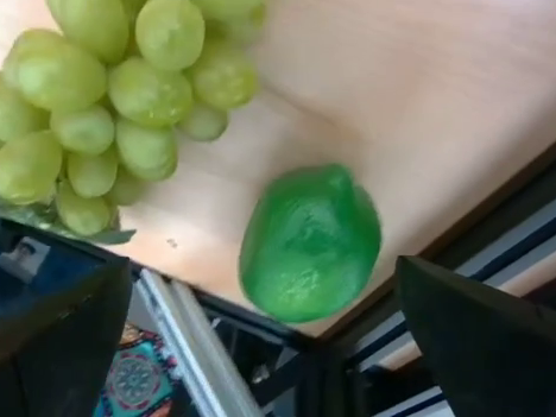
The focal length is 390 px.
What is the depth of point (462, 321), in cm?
8.0
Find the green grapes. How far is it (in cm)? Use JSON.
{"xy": [99, 90], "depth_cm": 10.3}
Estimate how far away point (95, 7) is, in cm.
9.4
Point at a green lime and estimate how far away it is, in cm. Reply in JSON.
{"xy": [311, 241], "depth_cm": 13.0}
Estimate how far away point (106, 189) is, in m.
0.14
